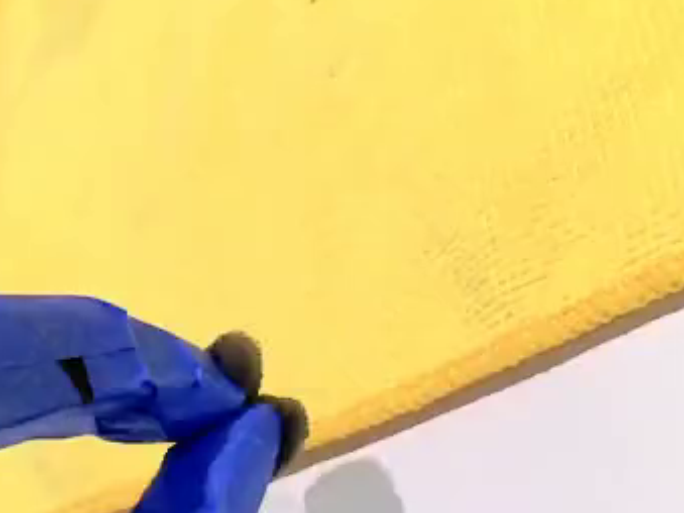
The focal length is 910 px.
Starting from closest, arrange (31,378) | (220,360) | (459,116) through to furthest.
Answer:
(31,378)
(220,360)
(459,116)

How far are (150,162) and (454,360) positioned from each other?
11.7 cm

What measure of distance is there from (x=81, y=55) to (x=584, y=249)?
19.2 cm

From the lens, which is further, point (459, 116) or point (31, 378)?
point (459, 116)

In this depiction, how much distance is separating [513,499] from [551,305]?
0.03 metres

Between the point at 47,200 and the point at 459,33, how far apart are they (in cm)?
14.3

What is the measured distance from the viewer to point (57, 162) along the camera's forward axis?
0.897 ft

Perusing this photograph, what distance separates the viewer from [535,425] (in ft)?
0.47

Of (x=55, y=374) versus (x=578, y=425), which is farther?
(x=578, y=425)

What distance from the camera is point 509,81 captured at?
16.9 cm

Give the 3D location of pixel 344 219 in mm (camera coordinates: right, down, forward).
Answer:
(0, -7, 184)

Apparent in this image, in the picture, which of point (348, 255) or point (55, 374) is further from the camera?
point (348, 255)

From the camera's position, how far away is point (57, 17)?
0.31m

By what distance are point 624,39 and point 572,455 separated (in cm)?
7.0

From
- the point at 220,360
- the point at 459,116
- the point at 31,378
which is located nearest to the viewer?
the point at 31,378

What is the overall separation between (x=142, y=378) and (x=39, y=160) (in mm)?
194

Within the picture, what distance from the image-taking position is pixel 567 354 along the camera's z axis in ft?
0.47

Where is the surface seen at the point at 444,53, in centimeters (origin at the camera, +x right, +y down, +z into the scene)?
(2.0, -3.9, 18.2)

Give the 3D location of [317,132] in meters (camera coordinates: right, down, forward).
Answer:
(-0.005, -0.027, 0.199)

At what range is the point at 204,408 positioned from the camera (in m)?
0.12

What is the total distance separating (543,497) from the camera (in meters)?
0.14

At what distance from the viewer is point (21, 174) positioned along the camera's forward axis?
0.938 ft

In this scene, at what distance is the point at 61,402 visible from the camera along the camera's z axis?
0.09 m
